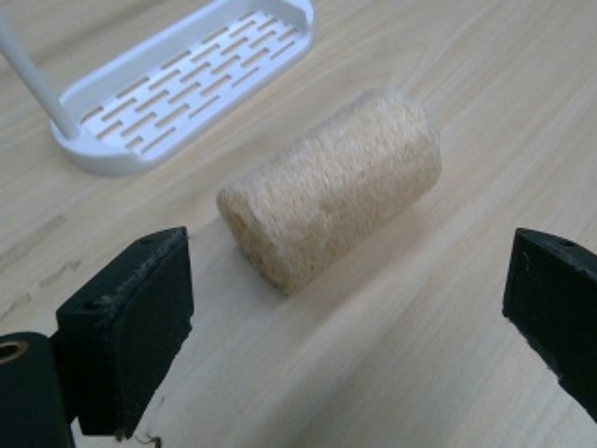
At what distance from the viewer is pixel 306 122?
8.63 inches

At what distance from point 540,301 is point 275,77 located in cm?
19.6

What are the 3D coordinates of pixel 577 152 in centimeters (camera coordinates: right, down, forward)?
(14.3, -3.7, 20.1)

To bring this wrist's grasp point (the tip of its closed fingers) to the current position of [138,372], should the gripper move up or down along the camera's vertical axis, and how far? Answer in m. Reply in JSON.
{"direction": "down", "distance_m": 0.019}

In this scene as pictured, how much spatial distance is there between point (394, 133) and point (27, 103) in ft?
0.698

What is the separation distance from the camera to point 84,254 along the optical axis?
18.3 cm

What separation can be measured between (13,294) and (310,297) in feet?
0.412

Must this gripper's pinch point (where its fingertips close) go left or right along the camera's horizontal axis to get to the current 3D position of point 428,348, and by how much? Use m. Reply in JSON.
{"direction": "right", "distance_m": 0.037}

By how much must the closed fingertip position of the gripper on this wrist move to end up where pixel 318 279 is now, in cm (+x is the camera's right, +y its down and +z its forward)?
(-0.5, 1.6, 5.9)

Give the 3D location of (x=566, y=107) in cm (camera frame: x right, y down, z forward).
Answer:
(14.9, -6.5, 21.8)

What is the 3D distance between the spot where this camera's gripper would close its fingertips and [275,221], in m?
0.032

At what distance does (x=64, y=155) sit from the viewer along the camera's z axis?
214 millimetres

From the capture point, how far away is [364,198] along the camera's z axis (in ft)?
0.481

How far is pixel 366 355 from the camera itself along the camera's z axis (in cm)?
15.5

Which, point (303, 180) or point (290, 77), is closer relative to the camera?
point (303, 180)

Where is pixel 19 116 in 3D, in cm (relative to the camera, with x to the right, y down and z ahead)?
(-15.6, -6.0, 23.1)

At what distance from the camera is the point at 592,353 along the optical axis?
70 millimetres

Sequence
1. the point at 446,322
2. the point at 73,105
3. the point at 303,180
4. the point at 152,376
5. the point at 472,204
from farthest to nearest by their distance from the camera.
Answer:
the point at 73,105, the point at 472,204, the point at 446,322, the point at 303,180, the point at 152,376

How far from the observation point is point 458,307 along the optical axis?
163 millimetres

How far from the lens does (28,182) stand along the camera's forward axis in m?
0.206

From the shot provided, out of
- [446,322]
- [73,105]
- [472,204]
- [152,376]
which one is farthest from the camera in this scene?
[73,105]

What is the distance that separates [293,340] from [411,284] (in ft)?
0.178

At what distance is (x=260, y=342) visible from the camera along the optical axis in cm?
15.9

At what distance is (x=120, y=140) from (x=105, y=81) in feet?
0.126

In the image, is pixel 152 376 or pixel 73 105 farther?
pixel 73 105

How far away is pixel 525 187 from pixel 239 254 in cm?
14.0

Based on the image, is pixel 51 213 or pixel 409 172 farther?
pixel 51 213
